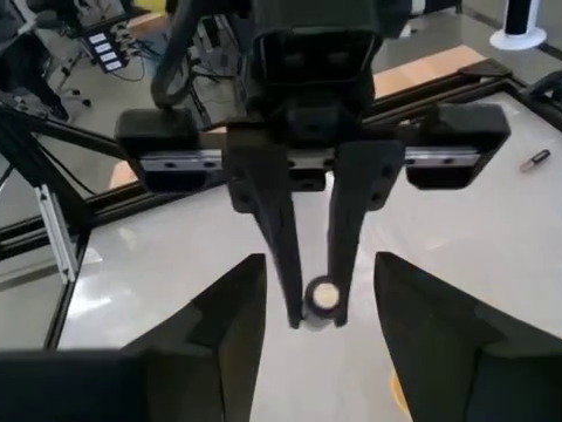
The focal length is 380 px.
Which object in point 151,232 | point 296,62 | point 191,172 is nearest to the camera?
point 296,62

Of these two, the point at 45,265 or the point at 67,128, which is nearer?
the point at 67,128

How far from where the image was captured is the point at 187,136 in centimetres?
18.1

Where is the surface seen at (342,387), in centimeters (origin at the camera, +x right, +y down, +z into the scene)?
(5.8, 16.5, 35.3)

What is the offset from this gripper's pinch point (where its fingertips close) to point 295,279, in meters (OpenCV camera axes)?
(-0.006, 0.011, 0.055)

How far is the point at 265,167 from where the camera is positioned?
0.17m

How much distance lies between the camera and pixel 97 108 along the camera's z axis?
2905mm

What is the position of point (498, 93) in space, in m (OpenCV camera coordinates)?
(0.354, -0.192, 0.609)

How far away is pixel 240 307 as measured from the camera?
0.07 metres

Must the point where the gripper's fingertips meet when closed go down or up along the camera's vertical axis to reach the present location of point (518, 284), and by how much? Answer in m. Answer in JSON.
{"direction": "down", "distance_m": 0.054}

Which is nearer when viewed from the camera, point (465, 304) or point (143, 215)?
point (465, 304)

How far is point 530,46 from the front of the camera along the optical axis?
7.633 feet

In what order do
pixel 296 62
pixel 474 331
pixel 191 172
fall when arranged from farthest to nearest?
pixel 191 172, pixel 296 62, pixel 474 331

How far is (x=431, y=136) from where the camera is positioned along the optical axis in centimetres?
18.2

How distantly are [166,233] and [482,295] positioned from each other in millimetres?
436

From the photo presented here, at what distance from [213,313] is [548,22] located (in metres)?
3.28

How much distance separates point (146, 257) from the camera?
56.1 cm

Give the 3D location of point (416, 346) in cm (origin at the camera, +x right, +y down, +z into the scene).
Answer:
(2.8, 2.8, 7.9)

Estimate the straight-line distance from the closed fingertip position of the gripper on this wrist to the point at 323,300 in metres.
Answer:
0.05

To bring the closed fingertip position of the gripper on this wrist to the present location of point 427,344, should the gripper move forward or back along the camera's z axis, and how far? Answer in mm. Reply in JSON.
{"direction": "back", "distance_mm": 36}

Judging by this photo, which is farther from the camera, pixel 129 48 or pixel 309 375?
pixel 129 48

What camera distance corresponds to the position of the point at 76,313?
0.52 metres

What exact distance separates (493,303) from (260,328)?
0.35 metres

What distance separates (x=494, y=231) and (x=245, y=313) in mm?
428

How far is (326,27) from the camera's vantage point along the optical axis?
14.2cm

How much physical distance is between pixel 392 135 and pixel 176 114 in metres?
0.10

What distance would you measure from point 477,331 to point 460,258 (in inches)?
15.33
